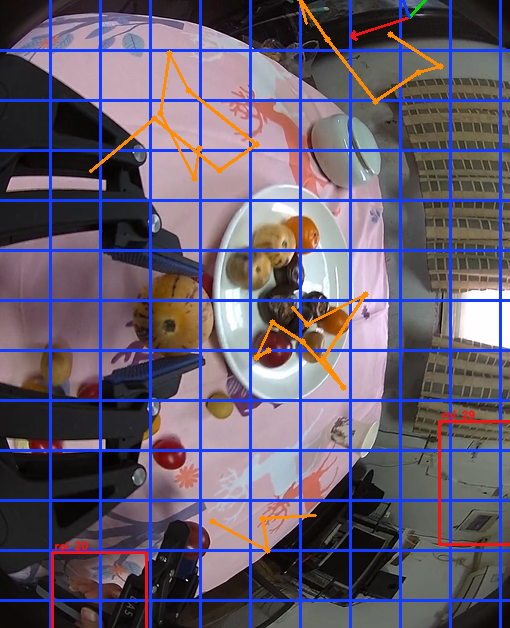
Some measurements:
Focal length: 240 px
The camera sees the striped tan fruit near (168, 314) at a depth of 10.4 centimetres.
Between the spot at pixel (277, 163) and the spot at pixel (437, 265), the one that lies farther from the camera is the spot at pixel (437, 265).
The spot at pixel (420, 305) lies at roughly 85.0 centimetres from the camera.
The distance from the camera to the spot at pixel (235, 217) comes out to 19.2 centimetres.
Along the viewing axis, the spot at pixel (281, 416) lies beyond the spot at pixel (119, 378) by 24.2 centimetres.
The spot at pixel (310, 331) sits 30.6 centimetres from the camera.
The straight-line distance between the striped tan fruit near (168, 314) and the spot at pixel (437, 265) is 90.0 centimetres.
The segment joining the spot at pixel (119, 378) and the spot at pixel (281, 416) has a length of 28.1 centimetres.
